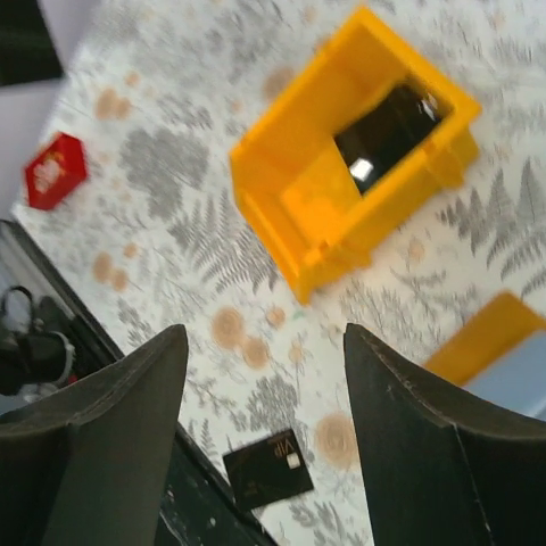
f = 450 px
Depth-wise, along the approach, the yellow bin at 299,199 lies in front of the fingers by 23 centimeters.
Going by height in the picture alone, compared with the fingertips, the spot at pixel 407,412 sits lower.
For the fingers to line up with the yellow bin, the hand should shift 3 centimeters right.
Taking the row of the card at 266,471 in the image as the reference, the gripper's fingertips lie above it.
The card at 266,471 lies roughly 29 centimeters from the fingertips.
